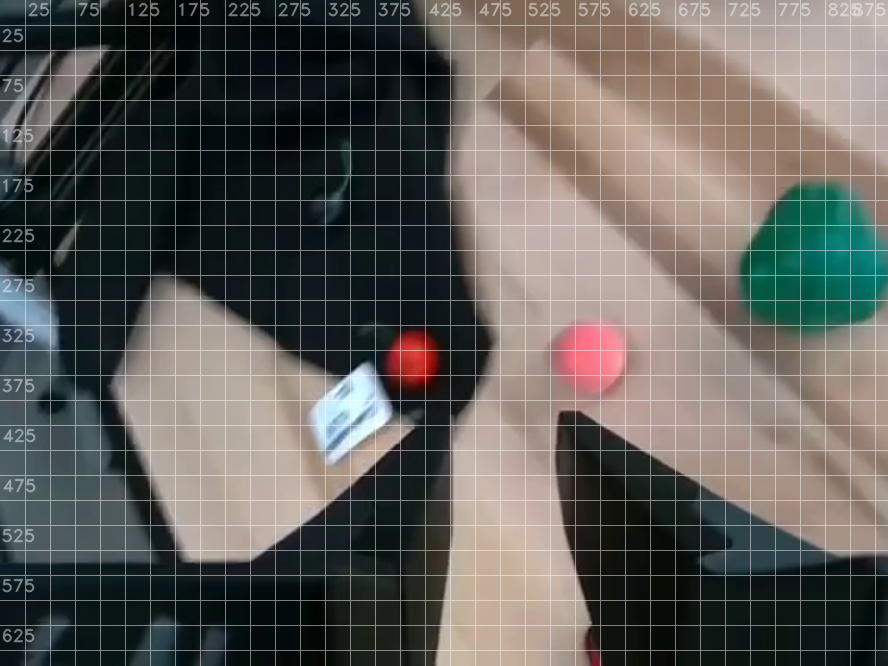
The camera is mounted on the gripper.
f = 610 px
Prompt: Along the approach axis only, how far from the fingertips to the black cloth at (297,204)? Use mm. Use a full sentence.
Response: Looking down the gripper's axis, the fingertips are behind the black cloth at (297,204) by 268 mm.

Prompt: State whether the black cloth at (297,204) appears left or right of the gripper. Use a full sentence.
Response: To reach the black cloth at (297,204), the hand has to go left.

